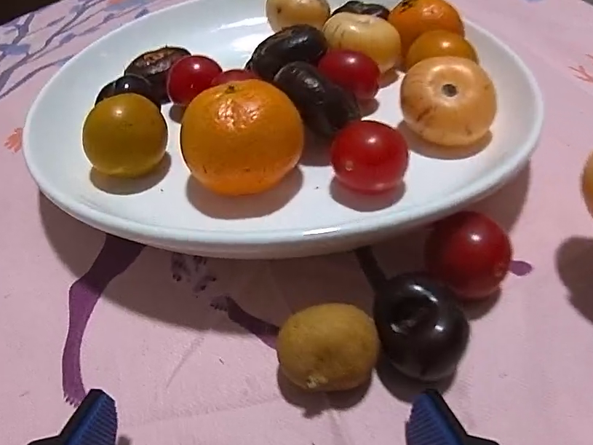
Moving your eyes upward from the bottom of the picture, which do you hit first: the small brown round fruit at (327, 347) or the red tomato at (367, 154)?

the small brown round fruit

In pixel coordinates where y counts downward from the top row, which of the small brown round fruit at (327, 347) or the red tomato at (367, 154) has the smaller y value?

the red tomato

